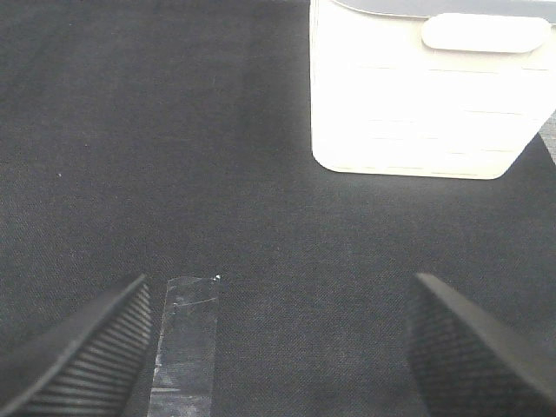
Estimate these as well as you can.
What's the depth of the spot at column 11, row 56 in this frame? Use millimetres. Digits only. 568
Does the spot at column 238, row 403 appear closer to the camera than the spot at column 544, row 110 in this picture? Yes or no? yes
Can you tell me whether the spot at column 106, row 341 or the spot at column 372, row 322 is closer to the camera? spot at column 106, row 341
